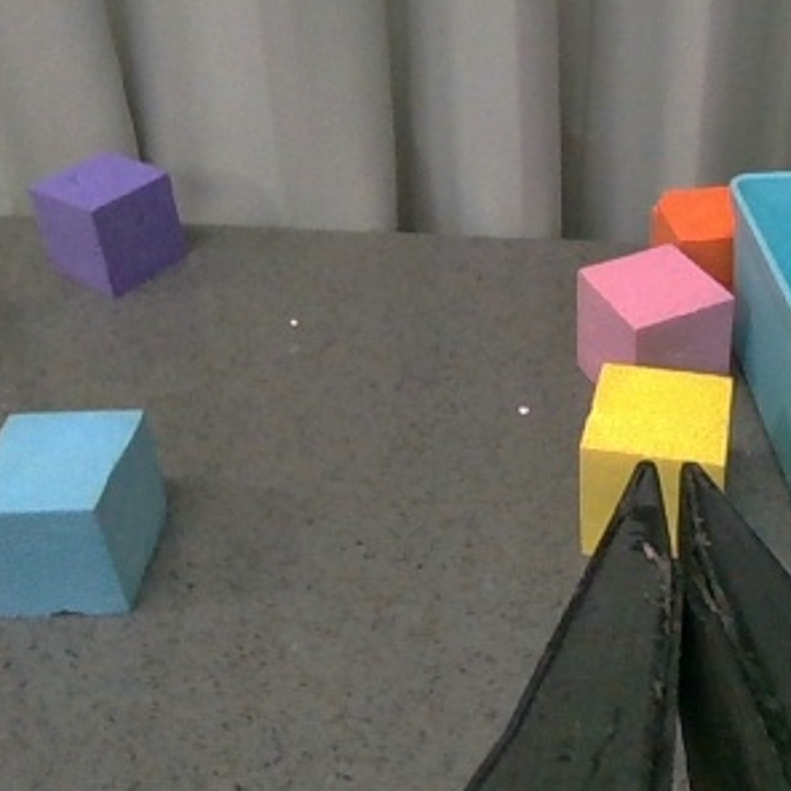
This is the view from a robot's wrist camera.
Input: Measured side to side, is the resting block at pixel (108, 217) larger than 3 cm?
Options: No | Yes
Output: Yes
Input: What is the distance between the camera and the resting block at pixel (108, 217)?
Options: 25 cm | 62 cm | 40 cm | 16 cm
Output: 62 cm
